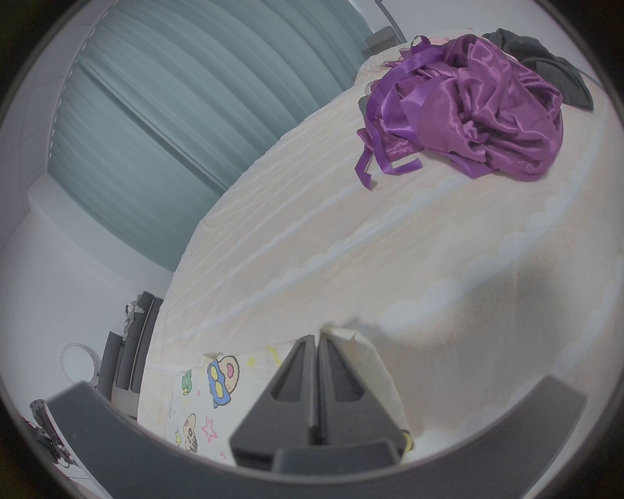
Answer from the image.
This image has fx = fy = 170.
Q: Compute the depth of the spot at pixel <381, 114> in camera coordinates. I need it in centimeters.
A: about 16.6 cm
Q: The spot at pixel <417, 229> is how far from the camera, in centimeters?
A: about 11.4 cm
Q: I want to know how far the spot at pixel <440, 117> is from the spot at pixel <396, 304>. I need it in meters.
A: about 0.148 m
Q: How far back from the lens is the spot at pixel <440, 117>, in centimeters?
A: about 9.0 cm
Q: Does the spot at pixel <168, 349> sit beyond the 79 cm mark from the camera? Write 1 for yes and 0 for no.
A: 0
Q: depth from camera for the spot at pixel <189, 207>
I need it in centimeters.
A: about 136.4 cm
